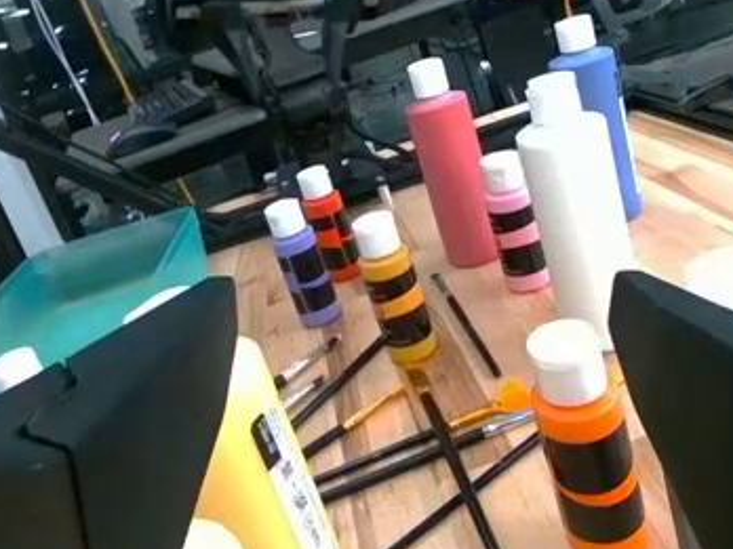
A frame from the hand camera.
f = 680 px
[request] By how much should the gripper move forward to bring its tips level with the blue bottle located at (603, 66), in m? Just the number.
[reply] 0.410
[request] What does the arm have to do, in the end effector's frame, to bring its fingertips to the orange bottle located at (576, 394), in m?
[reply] 0.063 right, then 0.104 down, then 0.109 forward
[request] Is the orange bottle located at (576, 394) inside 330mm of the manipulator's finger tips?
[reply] Yes
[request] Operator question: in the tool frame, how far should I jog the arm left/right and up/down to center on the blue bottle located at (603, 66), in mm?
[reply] 159 right, then 41 down
